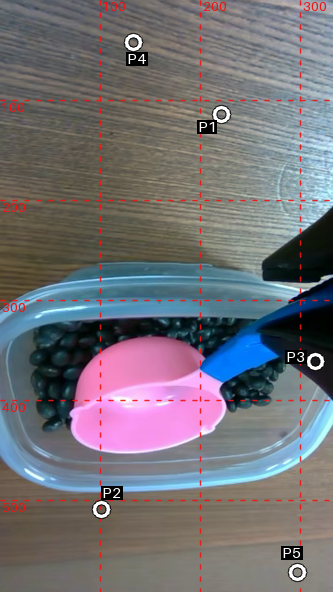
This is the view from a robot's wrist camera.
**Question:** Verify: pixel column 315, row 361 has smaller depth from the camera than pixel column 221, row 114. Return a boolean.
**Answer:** True

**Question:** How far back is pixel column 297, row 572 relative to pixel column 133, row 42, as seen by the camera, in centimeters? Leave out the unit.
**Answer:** 31.4

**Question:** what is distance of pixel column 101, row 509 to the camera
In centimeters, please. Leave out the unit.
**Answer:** 30.5

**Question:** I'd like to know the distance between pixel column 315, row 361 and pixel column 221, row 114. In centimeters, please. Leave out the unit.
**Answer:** 12.8

